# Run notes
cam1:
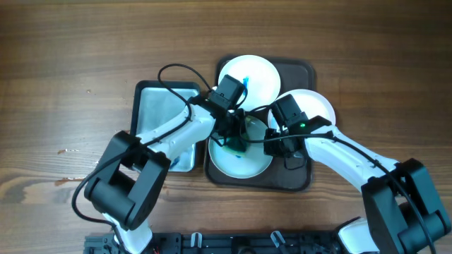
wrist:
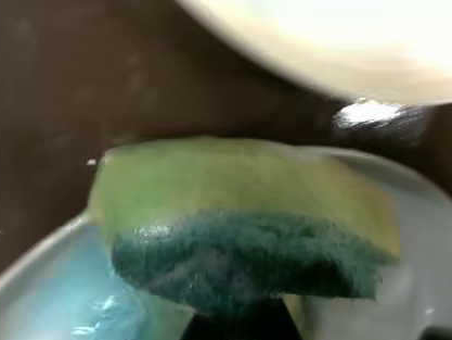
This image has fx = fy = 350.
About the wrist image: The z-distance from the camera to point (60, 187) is 9.3 cm.
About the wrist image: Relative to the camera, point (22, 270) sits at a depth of 9.8 cm.
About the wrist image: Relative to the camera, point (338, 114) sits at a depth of 11.1 cm.
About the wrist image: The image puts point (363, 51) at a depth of 10.1 cm.
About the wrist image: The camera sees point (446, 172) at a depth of 13.2 cm.
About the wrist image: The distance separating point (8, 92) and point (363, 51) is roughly 9.3 cm.
